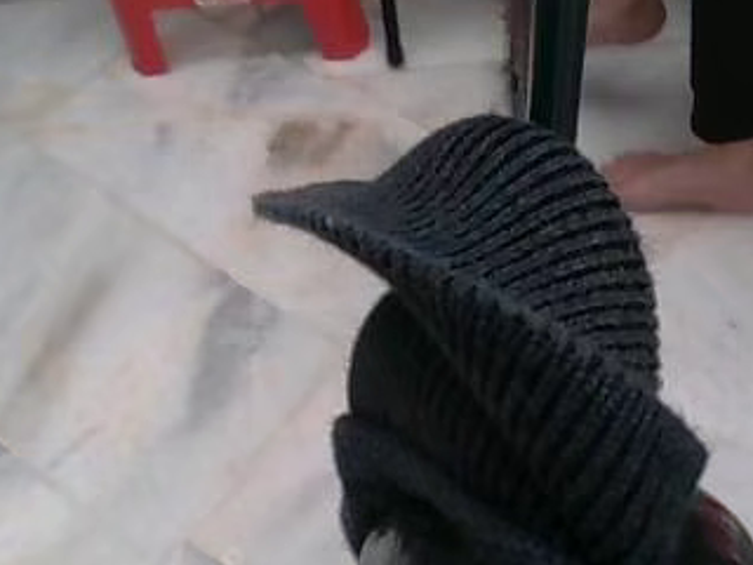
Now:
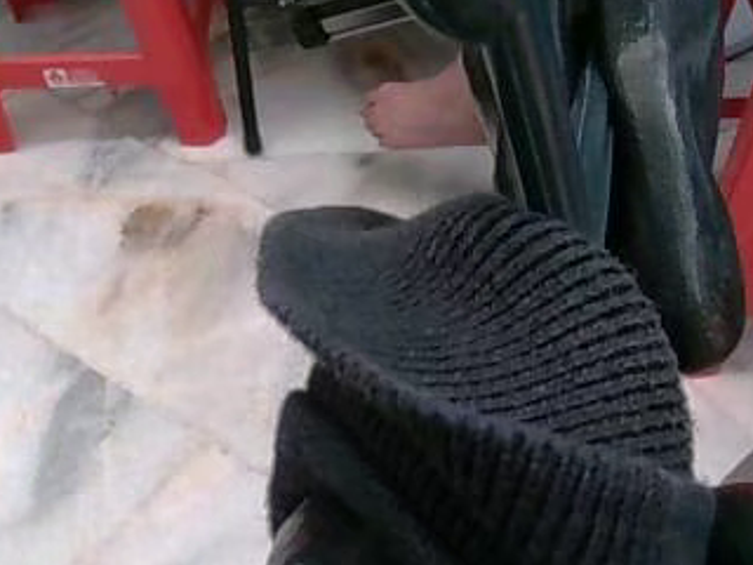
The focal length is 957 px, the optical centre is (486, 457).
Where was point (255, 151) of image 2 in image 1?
[397, 63]
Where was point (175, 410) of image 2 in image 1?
[320, 325]
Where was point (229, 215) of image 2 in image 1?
[372, 129]
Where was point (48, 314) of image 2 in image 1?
[200, 232]
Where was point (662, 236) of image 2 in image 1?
moved
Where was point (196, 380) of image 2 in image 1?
[341, 295]
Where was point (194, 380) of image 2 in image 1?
[338, 295]
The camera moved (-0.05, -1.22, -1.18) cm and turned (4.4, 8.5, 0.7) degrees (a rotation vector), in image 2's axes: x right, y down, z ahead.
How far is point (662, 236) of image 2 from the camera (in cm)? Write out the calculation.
In image 1: it moved, so can't triangulate
Estimated depth: about 11.4 cm
